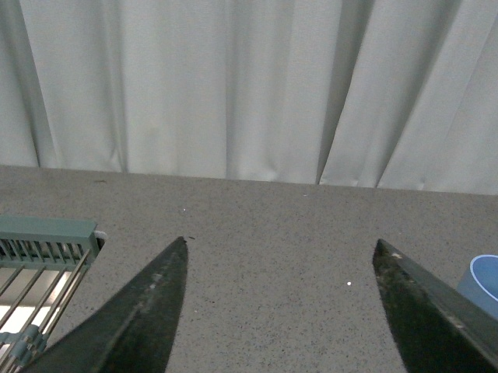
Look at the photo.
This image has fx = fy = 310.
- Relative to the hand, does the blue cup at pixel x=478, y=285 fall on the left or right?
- right
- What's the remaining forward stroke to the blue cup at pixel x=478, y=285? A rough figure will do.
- 13cm
